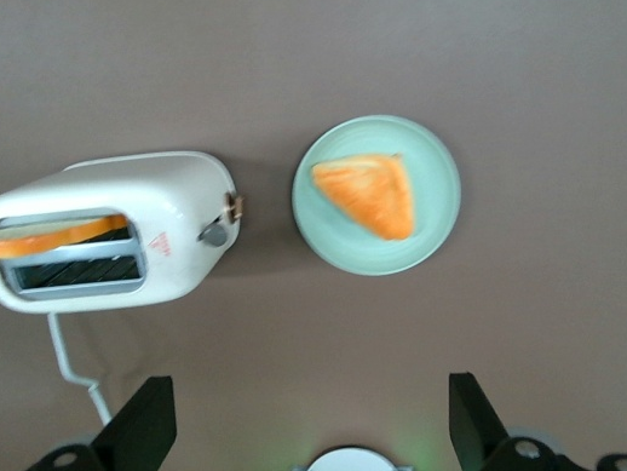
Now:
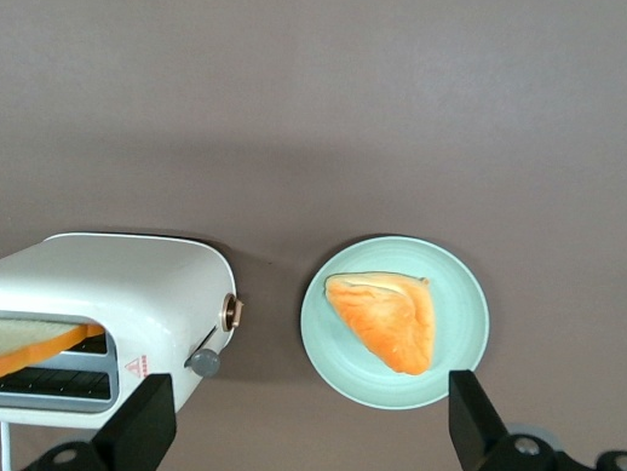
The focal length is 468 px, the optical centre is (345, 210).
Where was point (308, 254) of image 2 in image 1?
[292, 150]
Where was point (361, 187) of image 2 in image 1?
[329, 80]
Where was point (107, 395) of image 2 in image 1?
[137, 275]
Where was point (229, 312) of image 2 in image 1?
[231, 208]
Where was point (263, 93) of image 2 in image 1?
[228, 8]
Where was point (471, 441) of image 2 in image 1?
on the gripper
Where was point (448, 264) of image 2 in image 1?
[416, 138]
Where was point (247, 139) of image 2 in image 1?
[221, 53]
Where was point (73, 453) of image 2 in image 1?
on the gripper
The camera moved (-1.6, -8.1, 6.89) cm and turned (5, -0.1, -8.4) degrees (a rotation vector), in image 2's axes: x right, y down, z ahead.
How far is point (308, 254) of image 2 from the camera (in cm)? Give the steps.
Same point in image 1: (292, 150)
Lens distortion: small
Without the rotation = (292, 150) rotated by (-5, 0.1, 8.4) degrees = (300, 184)
Disparity in y = 184 - 254 = -70 px
Pixels from centre = 184 - 210 = -26 px
Depth = (focal length * move down - pixels from centre * move ahead) / disparity = (468 * (-8.1) - (-26) * 6.89) / (-70) = (-3790.8 - (-179.14)) / (-70) = -3611.66 / (-70) = 51.6 cm
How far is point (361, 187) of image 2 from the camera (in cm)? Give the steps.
Same point in image 1: (329, 80)
Lens distortion: small
Without the rotation = (329, 80) rotated by (-5, 0.1, 8.4) degrees = (346, 122)
Disparity in y = 122 - 187 = -65 px
Pixels from centre = 122 - 210 = -88 px
Depth = (focal length * move down - pixels from centre * move ahead) / disparity = (468 * (-8.1) - (-88) * 6.89) / (-65) = (-3790.8 - (-606.32)) / (-65) = -3184.48 / (-65) = 49.0 cm
